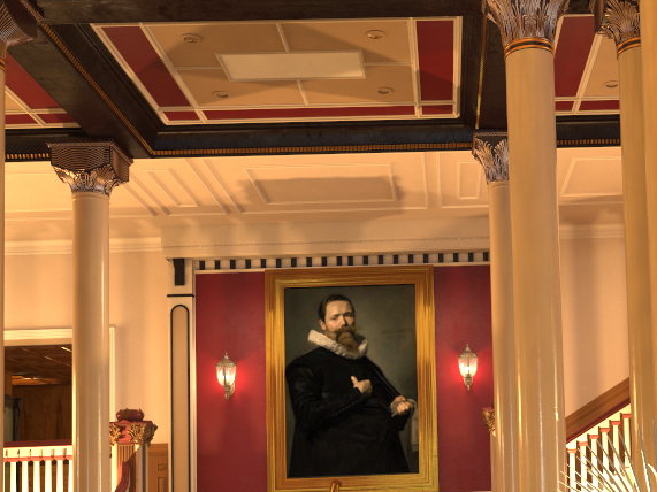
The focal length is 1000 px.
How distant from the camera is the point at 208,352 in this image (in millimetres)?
15464

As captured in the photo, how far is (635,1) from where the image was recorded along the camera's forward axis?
7.28m

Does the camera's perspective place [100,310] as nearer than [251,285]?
Yes

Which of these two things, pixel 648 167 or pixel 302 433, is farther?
pixel 302 433

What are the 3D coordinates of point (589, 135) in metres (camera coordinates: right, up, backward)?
(2.80, 1.21, -10.95)

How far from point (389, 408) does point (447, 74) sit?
635 centimetres

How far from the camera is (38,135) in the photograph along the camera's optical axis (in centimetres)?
1157

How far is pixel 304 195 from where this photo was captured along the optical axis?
14.1 meters

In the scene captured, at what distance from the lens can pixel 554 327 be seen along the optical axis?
692 centimetres

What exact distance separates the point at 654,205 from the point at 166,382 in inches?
420

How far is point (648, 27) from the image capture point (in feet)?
21.5

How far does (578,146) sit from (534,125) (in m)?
3.92

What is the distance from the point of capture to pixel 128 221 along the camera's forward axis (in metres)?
15.3

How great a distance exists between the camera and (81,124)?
10.6m

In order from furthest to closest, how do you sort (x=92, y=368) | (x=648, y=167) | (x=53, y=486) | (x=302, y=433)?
(x=53, y=486)
(x=302, y=433)
(x=92, y=368)
(x=648, y=167)

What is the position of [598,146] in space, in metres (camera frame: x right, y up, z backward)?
(2.91, 1.10, -10.95)

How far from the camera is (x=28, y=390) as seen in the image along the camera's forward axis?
21.5 metres

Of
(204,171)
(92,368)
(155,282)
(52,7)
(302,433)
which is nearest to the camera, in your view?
(52,7)

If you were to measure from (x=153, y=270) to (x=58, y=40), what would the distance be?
7448 millimetres

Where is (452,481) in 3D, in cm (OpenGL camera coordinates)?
(184, -346, -1454)

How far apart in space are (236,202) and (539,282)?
797 centimetres

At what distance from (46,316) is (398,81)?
8.16 meters
